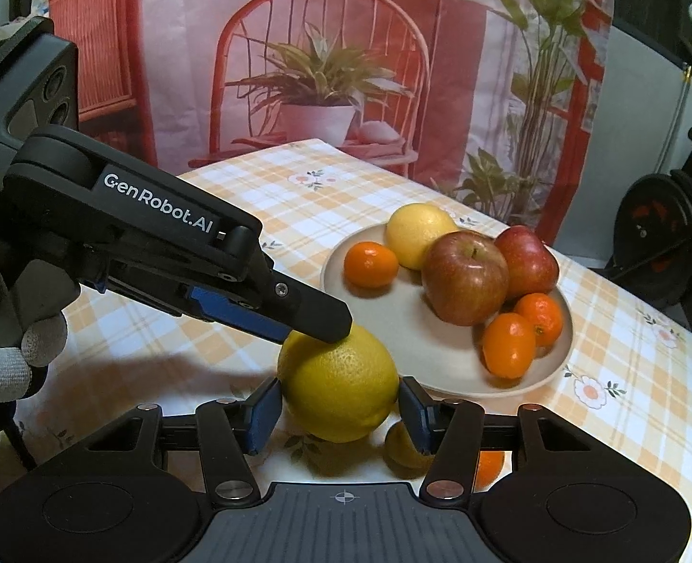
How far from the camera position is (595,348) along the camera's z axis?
24.7 centimetres

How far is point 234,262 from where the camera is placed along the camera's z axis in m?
0.10

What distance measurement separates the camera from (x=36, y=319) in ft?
0.31

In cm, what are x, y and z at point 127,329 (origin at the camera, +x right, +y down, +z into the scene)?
(-16.8, 3.5, 23.6)

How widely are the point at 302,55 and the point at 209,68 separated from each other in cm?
16.8

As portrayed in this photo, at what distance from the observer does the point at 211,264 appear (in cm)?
9.4

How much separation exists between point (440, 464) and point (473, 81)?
77.0 centimetres

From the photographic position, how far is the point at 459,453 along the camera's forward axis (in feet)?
0.22

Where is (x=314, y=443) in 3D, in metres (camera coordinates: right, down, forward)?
(-0.017, 0.088, 0.182)

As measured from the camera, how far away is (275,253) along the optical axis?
1.064 ft

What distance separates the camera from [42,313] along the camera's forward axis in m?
0.10

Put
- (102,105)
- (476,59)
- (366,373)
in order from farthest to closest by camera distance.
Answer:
(476,59) > (102,105) > (366,373)

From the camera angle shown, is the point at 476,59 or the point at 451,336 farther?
the point at 476,59

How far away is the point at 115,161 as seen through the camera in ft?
0.25

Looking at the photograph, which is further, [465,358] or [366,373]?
[465,358]

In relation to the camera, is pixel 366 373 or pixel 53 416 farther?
pixel 53 416

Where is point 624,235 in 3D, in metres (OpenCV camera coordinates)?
(1.060, -0.192, 1.057)

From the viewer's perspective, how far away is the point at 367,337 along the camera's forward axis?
14.7 cm

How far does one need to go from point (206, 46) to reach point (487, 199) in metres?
0.70

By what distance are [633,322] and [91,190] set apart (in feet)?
1.37

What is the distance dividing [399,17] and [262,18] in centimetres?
24.7

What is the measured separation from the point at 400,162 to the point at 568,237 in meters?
0.96

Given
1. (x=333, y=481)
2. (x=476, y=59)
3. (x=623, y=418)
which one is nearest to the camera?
(x=333, y=481)
